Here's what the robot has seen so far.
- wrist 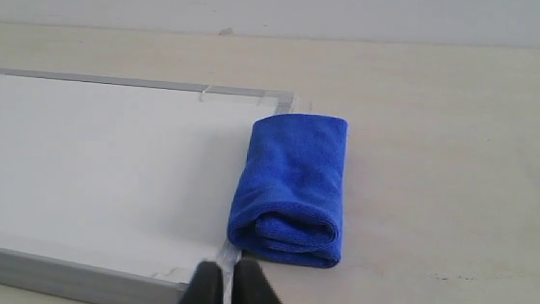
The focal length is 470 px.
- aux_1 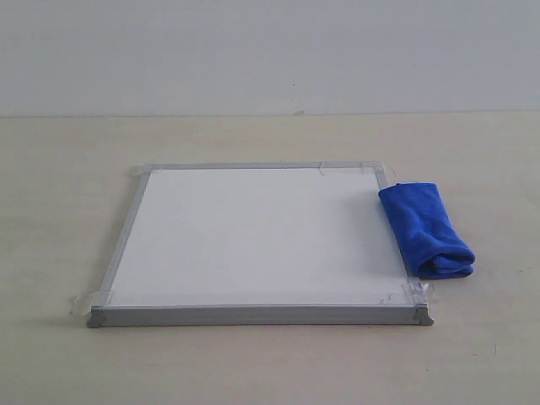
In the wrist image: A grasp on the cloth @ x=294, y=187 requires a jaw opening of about 8cm.
